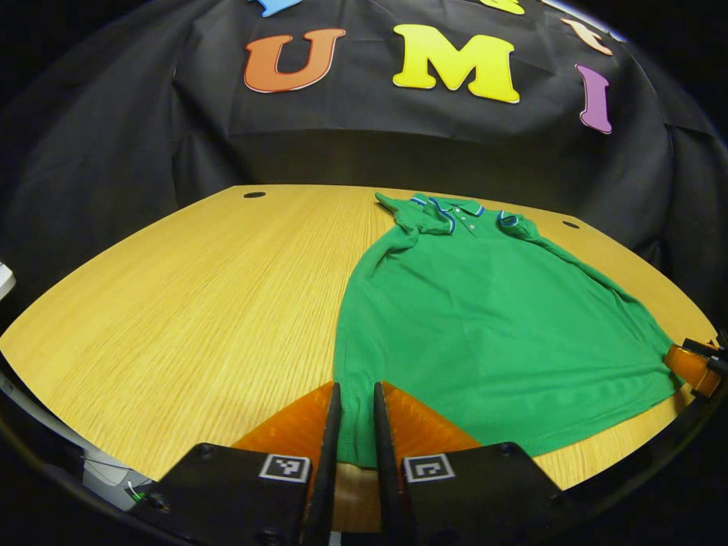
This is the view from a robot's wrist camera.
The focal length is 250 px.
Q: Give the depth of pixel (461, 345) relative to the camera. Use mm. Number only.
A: 172
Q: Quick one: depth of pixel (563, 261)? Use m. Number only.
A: 0.289
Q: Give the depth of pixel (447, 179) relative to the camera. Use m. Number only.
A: 0.590
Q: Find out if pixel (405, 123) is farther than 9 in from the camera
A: Yes
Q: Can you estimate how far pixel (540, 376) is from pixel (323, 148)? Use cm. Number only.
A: 66.6
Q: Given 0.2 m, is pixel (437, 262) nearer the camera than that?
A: No
